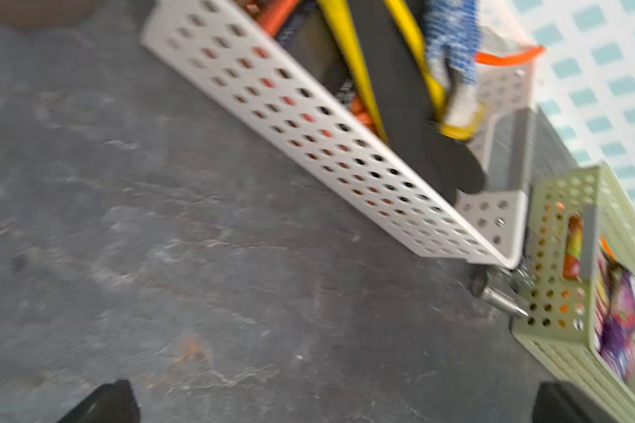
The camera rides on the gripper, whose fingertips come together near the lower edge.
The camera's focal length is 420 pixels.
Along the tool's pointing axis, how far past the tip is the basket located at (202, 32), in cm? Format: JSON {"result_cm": 15.0}
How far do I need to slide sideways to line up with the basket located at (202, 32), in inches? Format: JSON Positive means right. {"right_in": -2.4}
